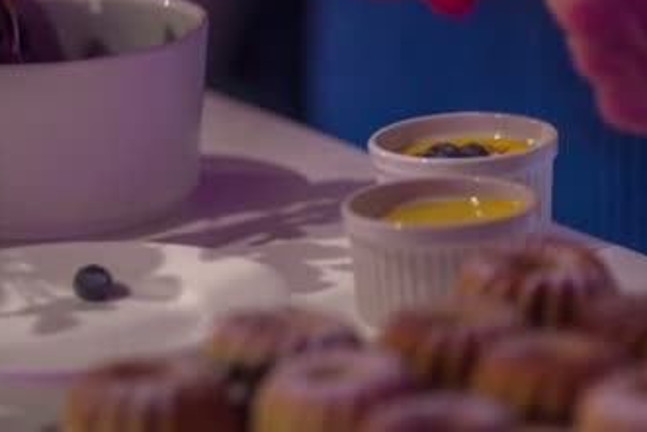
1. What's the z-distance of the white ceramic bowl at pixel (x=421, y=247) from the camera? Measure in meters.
1.21 meters
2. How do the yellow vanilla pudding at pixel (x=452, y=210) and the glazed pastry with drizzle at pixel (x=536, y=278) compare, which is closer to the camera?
the glazed pastry with drizzle
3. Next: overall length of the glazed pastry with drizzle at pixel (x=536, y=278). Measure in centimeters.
6 centimeters
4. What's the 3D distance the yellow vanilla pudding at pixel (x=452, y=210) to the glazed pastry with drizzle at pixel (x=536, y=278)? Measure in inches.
10 inches
